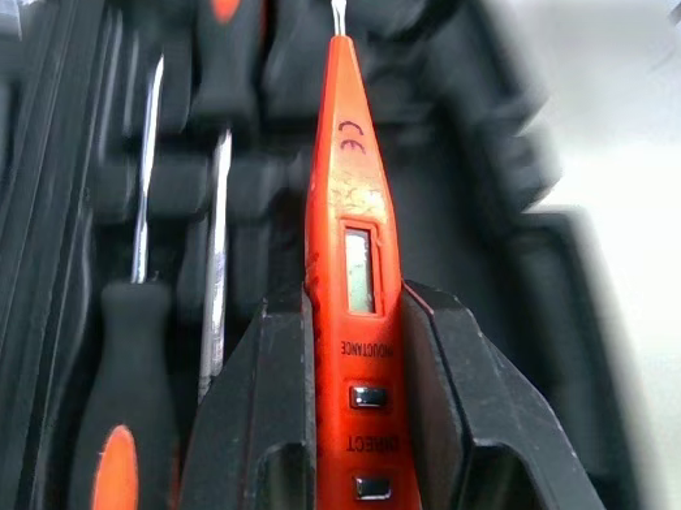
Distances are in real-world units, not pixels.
measured distance the spot at 353,292 to the spot at 412,319 - 0.5 in
3D dist the spot at 367,14 to the orange tester screwdriver seen at 352,219 - 4.8 in
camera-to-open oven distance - Not found
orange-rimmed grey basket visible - No
